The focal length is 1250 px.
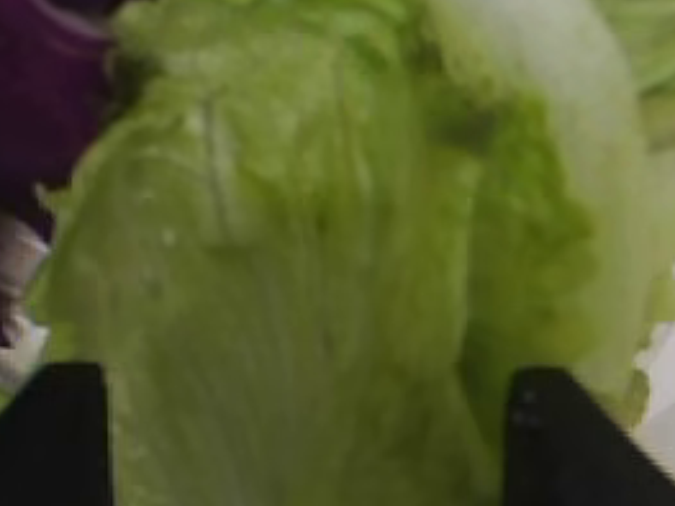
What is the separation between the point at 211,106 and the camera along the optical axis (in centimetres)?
13.2

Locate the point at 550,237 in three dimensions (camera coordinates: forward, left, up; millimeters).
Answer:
(133, -22, 2)

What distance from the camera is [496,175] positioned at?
13.1cm

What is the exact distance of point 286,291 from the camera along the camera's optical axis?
13.6cm

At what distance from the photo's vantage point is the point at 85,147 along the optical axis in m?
0.136

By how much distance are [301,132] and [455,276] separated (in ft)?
0.073

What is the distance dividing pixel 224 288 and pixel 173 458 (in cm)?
2.2

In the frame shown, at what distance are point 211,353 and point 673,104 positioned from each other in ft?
0.186

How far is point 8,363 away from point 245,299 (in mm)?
51

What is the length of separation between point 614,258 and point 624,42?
0.023 metres

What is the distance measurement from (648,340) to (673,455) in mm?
20

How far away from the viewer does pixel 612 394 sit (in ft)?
0.455

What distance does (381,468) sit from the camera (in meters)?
0.140

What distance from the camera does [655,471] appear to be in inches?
3.85

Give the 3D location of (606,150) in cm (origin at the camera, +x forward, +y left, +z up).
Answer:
(13.1, -2.8, 1.1)

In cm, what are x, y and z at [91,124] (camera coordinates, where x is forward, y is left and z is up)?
(13.5, 2.7, 1.4)

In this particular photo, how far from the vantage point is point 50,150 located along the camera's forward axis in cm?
14.0

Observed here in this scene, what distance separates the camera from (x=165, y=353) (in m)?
0.141
